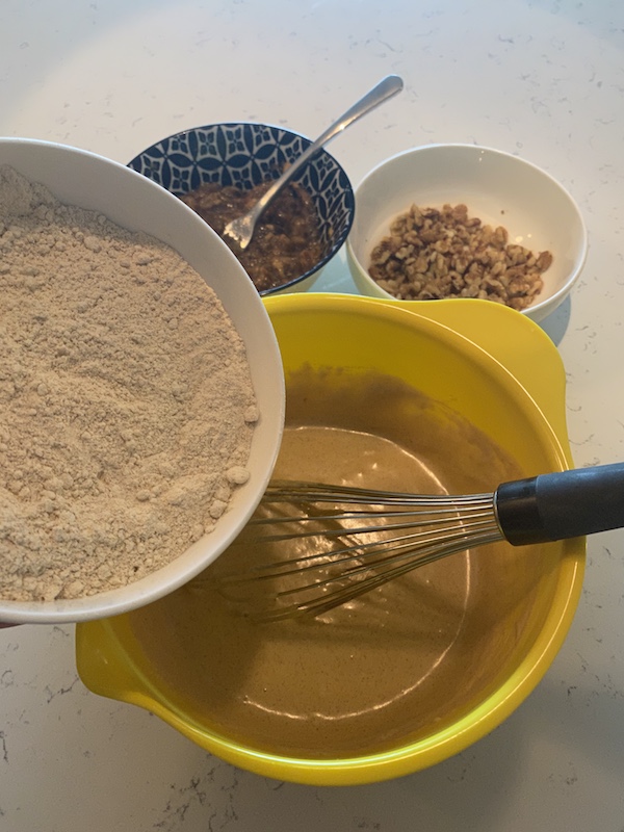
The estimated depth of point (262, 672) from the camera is 16.8 inches.
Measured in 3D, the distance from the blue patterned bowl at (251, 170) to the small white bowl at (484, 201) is 5.9 inches.
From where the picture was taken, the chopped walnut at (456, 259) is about 20.4 inches away.
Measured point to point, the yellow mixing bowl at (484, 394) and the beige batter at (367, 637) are 5.4 inches apart.
